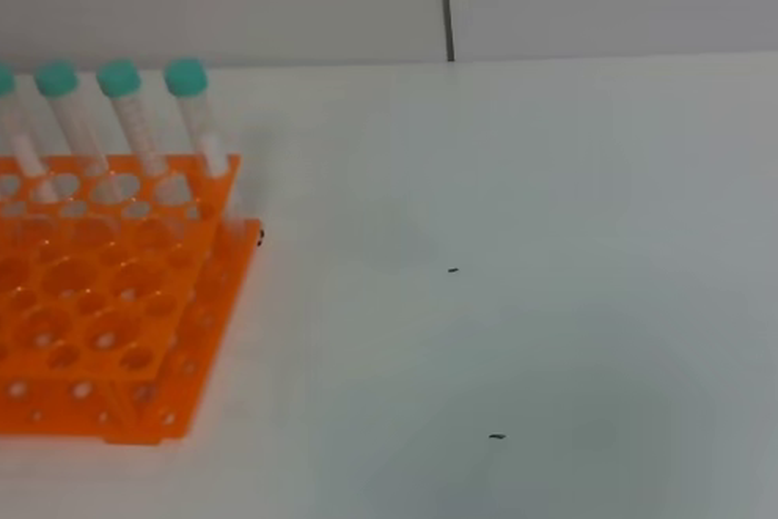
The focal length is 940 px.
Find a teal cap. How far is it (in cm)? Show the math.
Location: (184, 74)
Edges: (164, 77), (206, 77)
Span in the image = 206 - 164 = 42 px
Real span ~ 2.2 cm
Distance = focal length * real span / span in the image = 940 * 2.2 / 42 = 49.2 cm
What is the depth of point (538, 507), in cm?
44.1
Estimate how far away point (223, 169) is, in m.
0.550
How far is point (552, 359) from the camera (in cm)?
50.3
